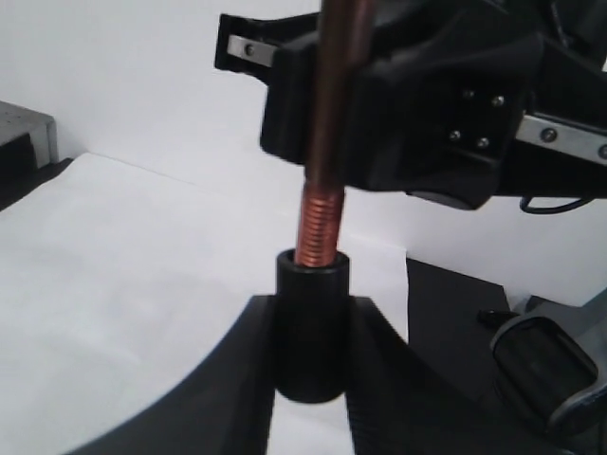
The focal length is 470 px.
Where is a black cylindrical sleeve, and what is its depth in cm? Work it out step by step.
Position in the image: (312, 323)
Edge pixels: (307, 402), (314, 268)
Span in pixels = sqrt((314 - 307)^2 + (402 - 268)^2) = 134 px
Real span: about 3.2 cm
Depth = focal length * real span / span in pixels = 470 * 3.2 / 134 = 11.2 cm
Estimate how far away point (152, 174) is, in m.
0.76
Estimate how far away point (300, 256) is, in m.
0.11
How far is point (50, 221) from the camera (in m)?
0.63
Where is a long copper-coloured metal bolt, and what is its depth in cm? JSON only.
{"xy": [322, 213], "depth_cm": 10.3}
